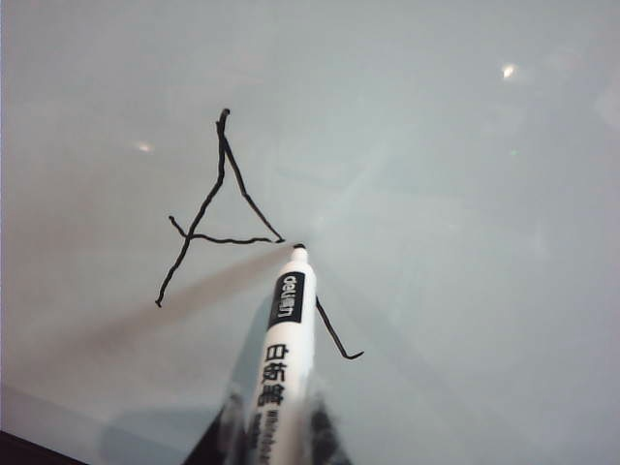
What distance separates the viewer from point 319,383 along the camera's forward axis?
9.22 inches

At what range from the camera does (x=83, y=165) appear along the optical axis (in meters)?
0.200

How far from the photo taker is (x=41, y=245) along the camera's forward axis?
9.29 inches

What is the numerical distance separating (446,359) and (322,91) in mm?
132

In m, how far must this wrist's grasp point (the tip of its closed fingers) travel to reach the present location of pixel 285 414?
0.009

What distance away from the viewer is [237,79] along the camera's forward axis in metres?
0.161

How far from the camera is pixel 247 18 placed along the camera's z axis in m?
0.151

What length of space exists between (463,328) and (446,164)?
76 millimetres

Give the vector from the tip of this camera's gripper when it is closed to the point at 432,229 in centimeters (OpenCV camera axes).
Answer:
(5.4, -3.8, 7.5)

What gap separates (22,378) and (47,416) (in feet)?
0.135

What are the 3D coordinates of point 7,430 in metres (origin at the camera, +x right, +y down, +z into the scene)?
(-0.266, 0.172, 0.378)

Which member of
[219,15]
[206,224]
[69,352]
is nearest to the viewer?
[219,15]

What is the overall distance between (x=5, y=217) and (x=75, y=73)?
0.103 meters

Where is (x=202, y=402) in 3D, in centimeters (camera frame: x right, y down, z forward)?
(-6.9, 10.5, 27.2)

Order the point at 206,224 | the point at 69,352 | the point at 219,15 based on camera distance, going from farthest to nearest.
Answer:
the point at 69,352 → the point at 206,224 → the point at 219,15

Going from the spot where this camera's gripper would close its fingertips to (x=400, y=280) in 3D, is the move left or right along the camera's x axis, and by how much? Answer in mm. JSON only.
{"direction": "right", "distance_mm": 45}

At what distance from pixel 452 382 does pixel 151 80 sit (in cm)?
18.6

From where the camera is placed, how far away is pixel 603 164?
0.473ft

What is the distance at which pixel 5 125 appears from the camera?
200 millimetres

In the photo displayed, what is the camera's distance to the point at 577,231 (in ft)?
0.517

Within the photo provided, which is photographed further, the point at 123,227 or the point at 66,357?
the point at 66,357

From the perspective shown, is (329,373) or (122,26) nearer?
(122,26)

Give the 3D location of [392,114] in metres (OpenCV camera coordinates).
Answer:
(0.027, -0.041, 0.154)

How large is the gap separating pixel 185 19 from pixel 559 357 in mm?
198

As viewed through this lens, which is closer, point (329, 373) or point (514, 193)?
point (514, 193)

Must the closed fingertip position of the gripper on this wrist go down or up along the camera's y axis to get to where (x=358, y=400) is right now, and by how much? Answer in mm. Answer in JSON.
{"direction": "down", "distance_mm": 52}

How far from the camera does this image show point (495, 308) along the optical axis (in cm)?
18.2
